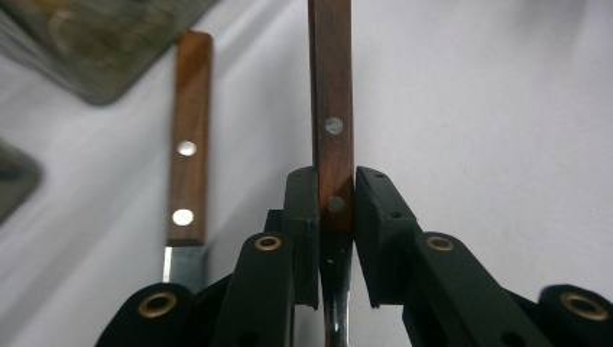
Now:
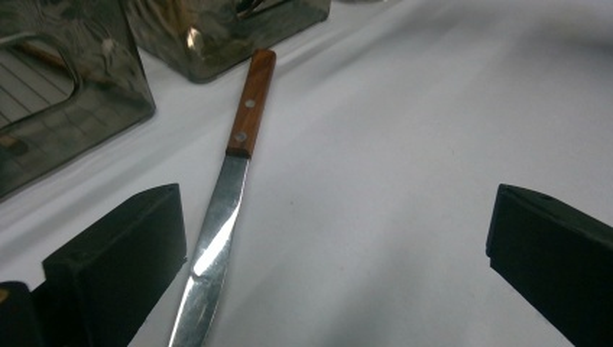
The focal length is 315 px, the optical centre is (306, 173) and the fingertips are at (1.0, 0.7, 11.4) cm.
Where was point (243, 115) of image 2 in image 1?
[180, 173]
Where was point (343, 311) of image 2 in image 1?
out of view
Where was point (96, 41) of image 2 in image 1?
out of view
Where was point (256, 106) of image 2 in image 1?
[198, 150]
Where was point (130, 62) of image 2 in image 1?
out of view
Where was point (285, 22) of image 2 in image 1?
out of view
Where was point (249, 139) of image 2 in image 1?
[197, 218]
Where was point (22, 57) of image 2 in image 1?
out of view
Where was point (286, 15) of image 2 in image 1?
out of view
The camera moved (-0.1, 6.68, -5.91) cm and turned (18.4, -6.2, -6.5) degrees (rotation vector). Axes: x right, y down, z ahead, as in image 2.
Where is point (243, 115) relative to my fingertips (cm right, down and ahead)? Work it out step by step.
Same point in image 1: (180, 173)
Lens distortion: small
Without the rotation = (180, 173) rotated by (-18.4, 6.2, 6.5) degrees = (209, 263)
Shift in y = 263 - 115 = 148 px
Pixels from centre = 263 - 173 = 90 px
Depth = (focal length * move down - pixels from centre * move ahead) / shift = (315 * 6.68 - 90 * (-5.91)) / 148 = (2104.2 - (-531.9)) / 148 = 2636.1 / 148 = 17.8 cm
Right of the camera = (x - centre x) * depth / focal length = (243 - 306) * 17.8 / 315 = -3.6 cm
Down from the camera = (y - centre y) * depth / focal length = (115 - 173) * 17.8 / 315 = -3.3 cm
Offset = (right, down, depth) - fingertips = (-3.6, -3.3, 17.8) - (1.0, 0.7, 11.4) = (-4.6, -4.0, 6.4) cm
Between the fingers? no
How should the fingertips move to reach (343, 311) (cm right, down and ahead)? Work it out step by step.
Same point in image 1: out of view, so can't triangulate
Estimated depth: about 12.7 cm
Right of the camera = (x - centre x) * depth / focal length = (343 - 306) * 12.7 / 315 = 1.5 cm
Down from the camera = (y - centre y) * depth / focal length = (311 - 173) * 12.7 / 315 = 5.6 cm
Offset = (right, down, depth) - fingertips = (1.5, 5.6, 12.7) - (1.0, 0.7, 11.4) = (0.5, 4.9, 1.3) cm
Between the fingers? no
